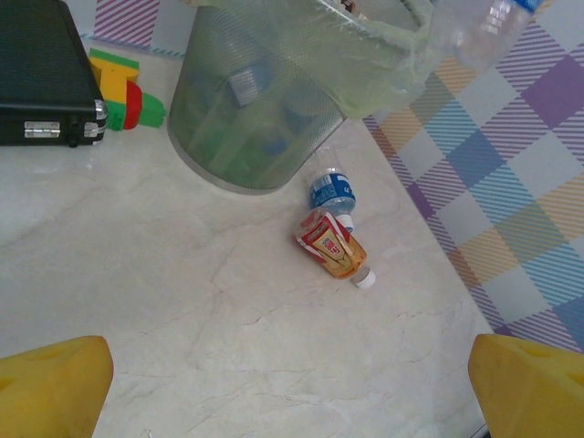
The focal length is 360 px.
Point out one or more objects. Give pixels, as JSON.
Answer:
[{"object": "held bottle", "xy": [484, 31]}]

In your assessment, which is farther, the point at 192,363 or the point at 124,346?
the point at 192,363

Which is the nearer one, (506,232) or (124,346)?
(124,346)

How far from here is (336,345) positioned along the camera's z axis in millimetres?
459

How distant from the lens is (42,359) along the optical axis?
0.076m

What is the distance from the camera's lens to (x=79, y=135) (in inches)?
16.00

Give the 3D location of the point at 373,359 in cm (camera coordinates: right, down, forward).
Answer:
(11.6, 18.5, 47.5)

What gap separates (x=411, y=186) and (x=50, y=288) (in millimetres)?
739

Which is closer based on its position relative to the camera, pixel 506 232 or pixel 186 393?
pixel 186 393

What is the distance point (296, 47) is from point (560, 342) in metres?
0.681

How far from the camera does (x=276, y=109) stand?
1.298ft

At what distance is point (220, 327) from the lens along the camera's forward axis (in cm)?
39.5

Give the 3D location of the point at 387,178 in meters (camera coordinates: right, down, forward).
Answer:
(0.211, -0.088, 0.752)

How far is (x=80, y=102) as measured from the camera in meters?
0.385

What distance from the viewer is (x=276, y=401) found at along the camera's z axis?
380 mm

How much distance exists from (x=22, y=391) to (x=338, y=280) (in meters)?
0.478

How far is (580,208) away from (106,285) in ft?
2.369

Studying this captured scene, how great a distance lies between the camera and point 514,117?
26.10 inches
